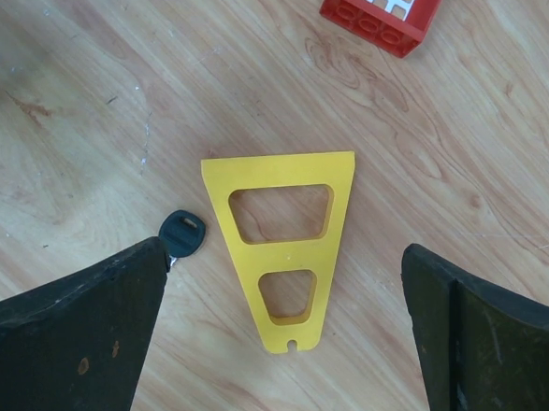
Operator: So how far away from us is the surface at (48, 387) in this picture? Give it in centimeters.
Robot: 8.3 cm
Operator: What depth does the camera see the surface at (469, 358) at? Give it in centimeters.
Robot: 8.6 cm
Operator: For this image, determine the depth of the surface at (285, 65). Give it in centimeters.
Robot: 26.2 cm
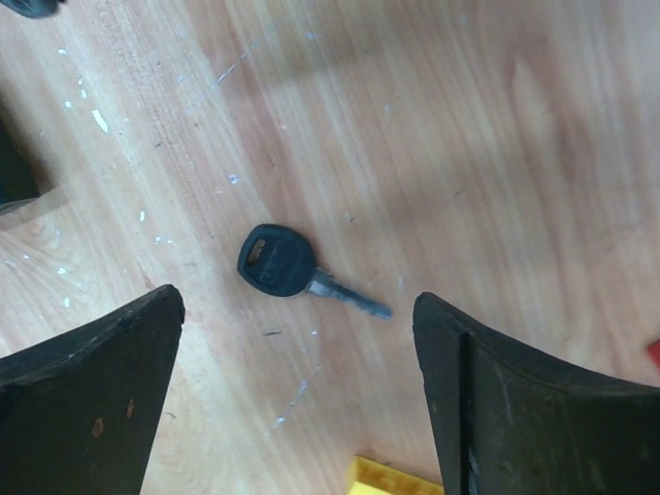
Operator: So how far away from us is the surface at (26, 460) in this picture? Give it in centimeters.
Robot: 6.9 cm
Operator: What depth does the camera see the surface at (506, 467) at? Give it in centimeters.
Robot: 7.7 cm
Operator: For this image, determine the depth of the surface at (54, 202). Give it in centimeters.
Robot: 17.2 cm
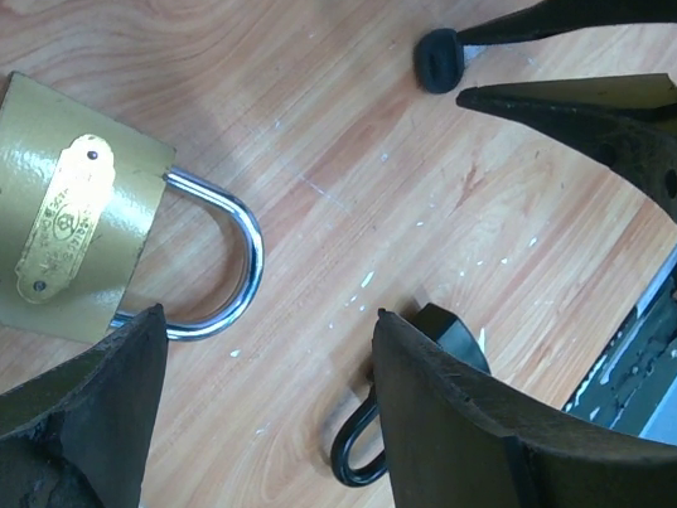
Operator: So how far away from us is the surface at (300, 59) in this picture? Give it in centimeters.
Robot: 20.2 cm
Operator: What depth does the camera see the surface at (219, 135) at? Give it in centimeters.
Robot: 18.8 cm
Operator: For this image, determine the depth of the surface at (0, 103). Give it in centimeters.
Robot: 13.2 cm
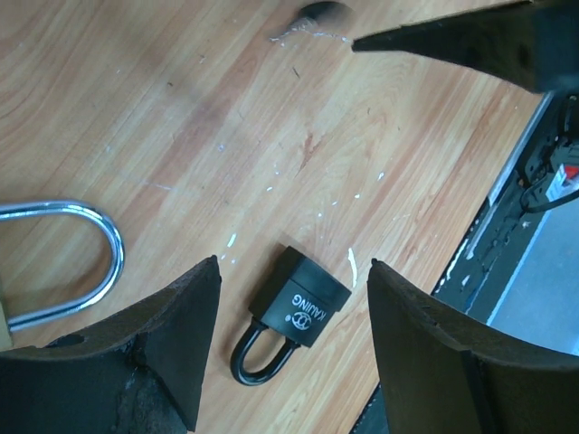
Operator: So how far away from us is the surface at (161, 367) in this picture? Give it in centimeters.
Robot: 8.3 cm
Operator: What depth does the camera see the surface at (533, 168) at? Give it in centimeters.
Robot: 40.9 cm
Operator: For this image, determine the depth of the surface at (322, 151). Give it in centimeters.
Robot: 25.5 cm
